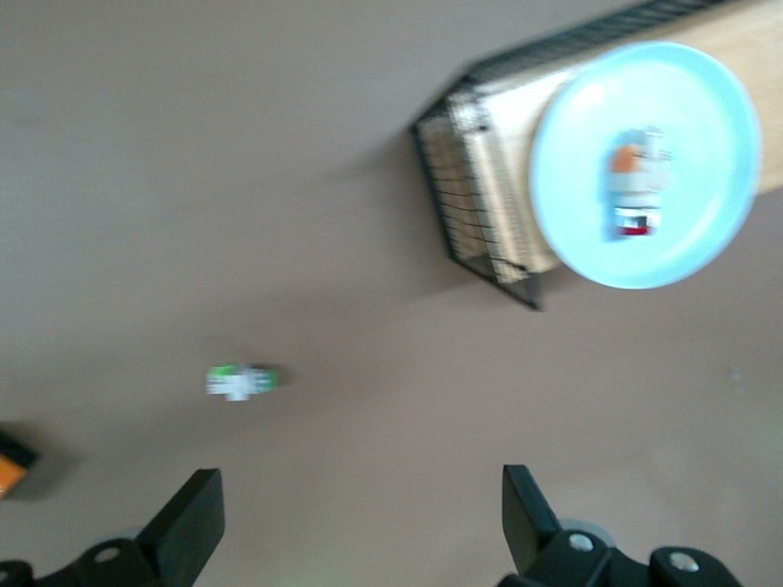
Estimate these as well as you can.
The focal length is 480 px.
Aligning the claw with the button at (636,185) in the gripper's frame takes 19 cm right and 13 cm up.
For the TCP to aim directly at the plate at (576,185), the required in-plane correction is 15 cm right and 13 cm up.
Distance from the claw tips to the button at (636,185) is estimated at 30 cm.
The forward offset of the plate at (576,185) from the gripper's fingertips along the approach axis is 22 cm.
